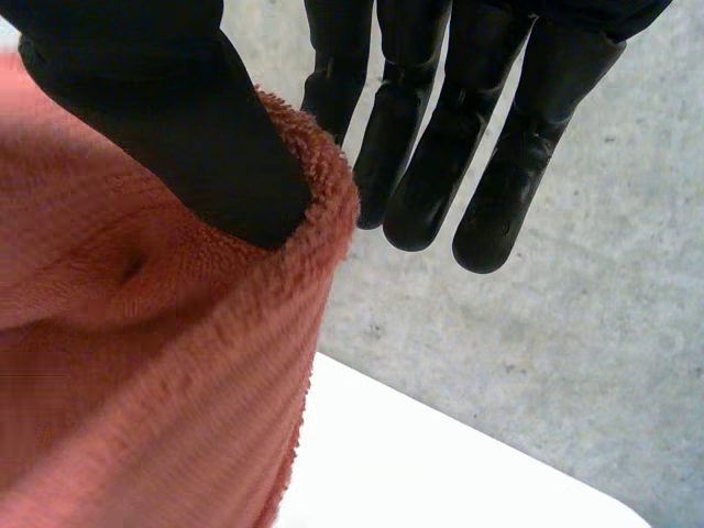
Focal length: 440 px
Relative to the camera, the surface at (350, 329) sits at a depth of 686 mm.
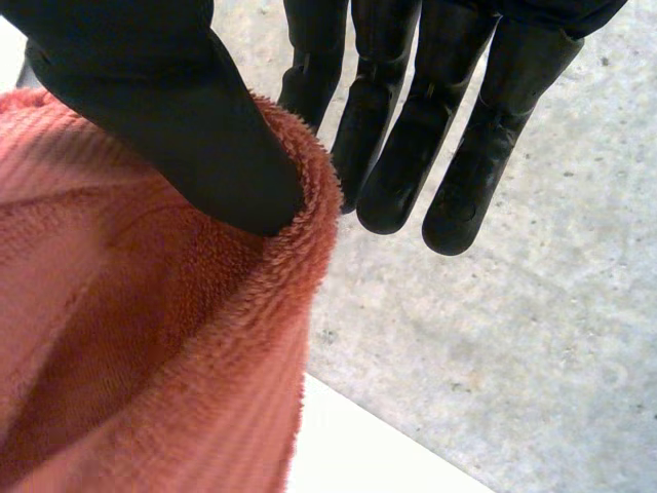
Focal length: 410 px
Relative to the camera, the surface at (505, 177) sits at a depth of 569 mm.
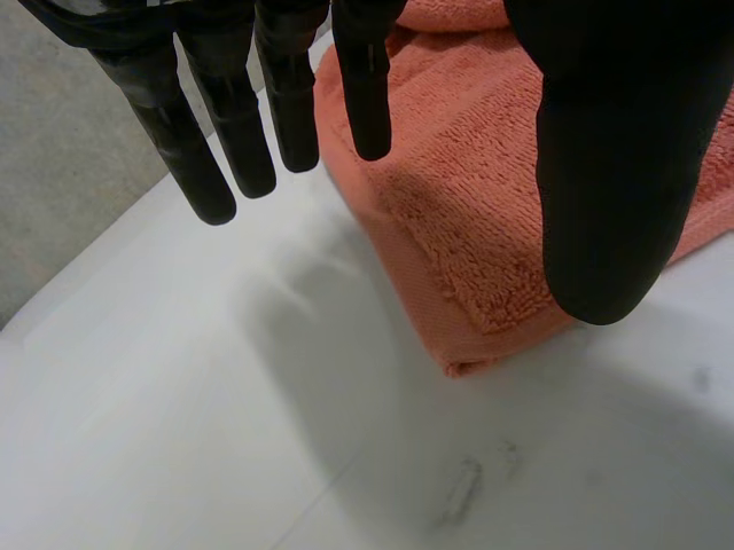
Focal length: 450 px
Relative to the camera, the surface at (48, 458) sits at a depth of 222 mm.
